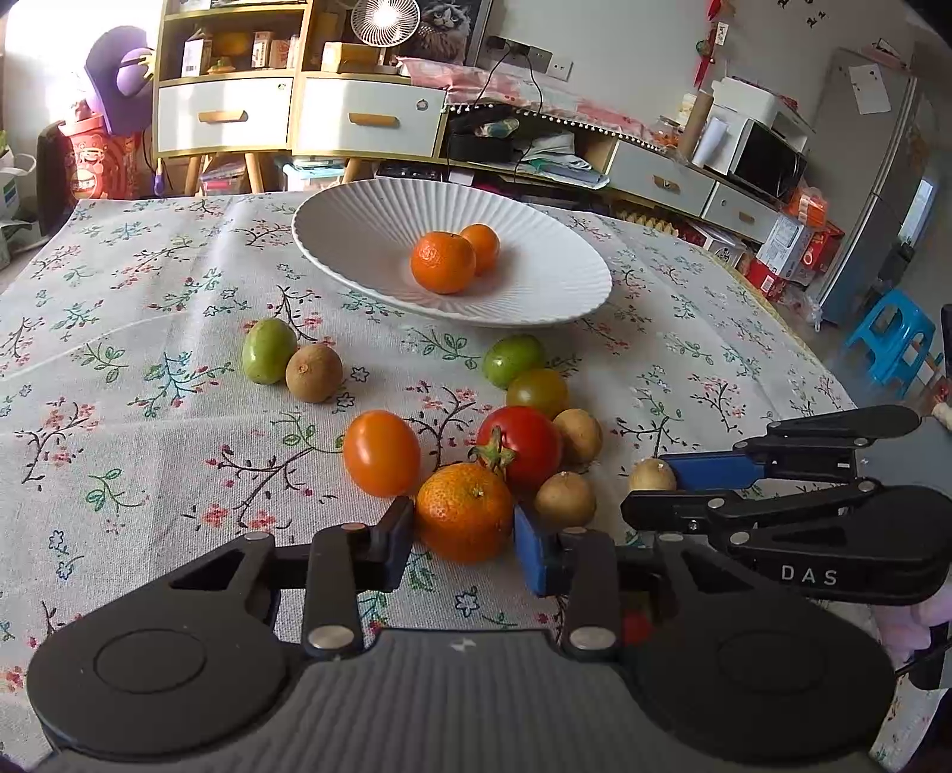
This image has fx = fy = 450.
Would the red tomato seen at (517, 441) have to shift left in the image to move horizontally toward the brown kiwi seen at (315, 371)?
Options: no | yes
yes
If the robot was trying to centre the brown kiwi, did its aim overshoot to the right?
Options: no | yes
yes
